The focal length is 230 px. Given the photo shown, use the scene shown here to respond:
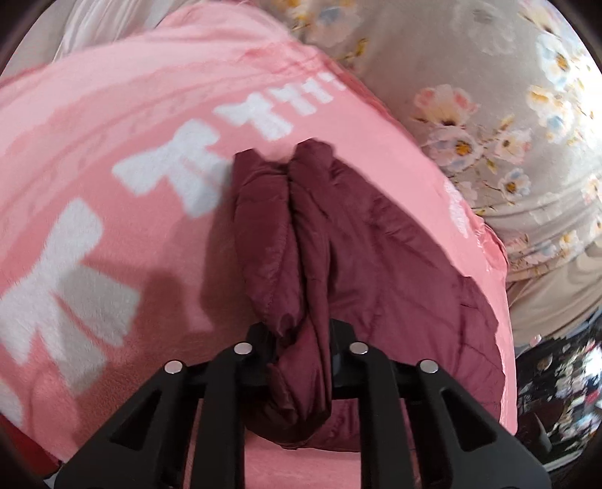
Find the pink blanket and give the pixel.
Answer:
[94,132]

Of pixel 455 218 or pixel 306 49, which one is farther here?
pixel 455 218

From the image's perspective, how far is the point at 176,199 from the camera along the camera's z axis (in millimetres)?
153

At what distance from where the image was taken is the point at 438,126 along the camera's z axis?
0.589 meters

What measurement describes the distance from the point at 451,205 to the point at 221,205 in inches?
29.53

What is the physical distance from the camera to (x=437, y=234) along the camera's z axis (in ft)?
1.425

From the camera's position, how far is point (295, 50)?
0.478 m

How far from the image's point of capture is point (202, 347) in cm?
11.5

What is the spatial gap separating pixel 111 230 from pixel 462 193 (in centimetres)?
104.4

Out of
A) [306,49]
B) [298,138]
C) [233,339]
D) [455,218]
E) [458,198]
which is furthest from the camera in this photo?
[458,198]

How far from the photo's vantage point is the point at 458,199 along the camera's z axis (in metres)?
0.728

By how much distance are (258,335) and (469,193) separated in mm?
1004

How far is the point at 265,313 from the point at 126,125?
214 mm

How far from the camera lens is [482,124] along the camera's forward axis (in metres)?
0.498

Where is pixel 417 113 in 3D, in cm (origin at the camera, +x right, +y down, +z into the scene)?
(37.3, -41.8, 58.7)

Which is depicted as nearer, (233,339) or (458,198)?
(233,339)

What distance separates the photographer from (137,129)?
0.156 meters

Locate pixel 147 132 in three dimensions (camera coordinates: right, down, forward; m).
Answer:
(-0.143, -0.105, 0.163)
